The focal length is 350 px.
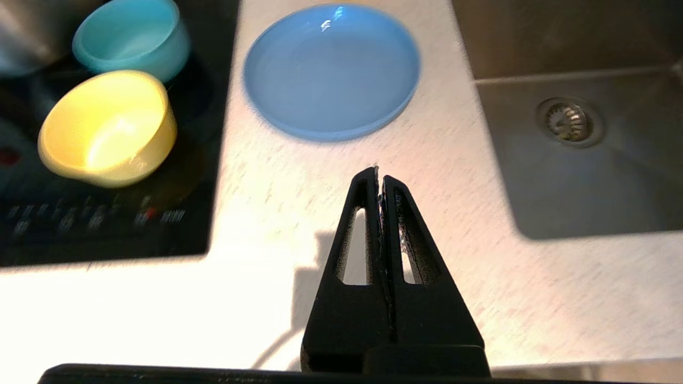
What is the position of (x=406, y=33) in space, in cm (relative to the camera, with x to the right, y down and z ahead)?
(7.8, -19.9, 41.6)

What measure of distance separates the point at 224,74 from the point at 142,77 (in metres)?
0.098

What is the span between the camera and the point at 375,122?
36.2cm

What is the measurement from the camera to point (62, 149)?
34.7cm

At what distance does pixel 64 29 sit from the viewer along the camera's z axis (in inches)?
16.67

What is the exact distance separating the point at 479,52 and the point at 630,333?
19.46 inches

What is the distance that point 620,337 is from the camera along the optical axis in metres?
0.279

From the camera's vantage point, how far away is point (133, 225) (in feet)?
1.131

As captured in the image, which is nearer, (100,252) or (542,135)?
(100,252)

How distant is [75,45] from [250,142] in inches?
9.16

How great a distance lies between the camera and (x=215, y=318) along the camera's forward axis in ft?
0.992

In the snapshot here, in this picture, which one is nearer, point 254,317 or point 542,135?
point 254,317

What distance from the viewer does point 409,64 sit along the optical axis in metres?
0.404

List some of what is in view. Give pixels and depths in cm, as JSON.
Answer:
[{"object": "teal bowl", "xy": [132, 38], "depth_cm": 43.3}, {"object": "yellow bowl", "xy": [107, 128], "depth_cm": 38.2}, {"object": "grey-blue plate", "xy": [332, 70], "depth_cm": 42.2}]

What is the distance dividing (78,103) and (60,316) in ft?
0.699

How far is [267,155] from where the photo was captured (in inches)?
14.68

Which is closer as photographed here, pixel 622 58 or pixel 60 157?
pixel 60 157

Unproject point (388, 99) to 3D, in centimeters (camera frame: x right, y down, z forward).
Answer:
(5.3, -11.1, 39.2)
